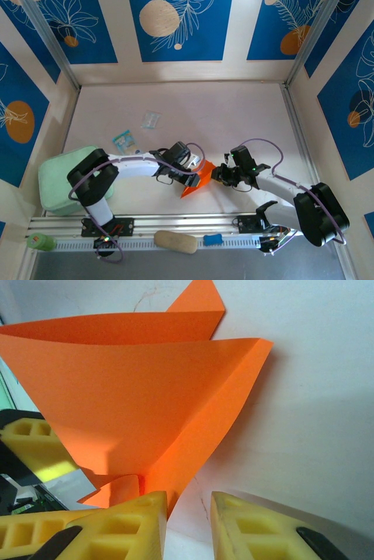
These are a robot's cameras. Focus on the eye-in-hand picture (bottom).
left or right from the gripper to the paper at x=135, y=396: left
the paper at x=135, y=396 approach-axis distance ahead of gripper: 0.012 meters
